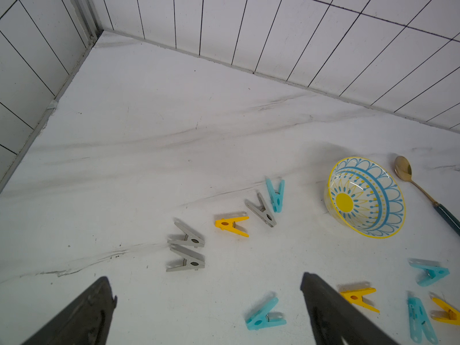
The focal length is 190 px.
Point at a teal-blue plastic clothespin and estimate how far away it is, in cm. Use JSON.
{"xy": [259, 321], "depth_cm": 27.0}
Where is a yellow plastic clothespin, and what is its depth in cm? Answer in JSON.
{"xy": [357, 298], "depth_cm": 28.9}
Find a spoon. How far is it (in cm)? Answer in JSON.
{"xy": [403, 169], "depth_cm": 37.4}
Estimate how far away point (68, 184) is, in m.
0.311
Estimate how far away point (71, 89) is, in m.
0.375
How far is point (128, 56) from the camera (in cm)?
41.6
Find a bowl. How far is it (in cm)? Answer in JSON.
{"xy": [362, 194], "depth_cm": 33.9}
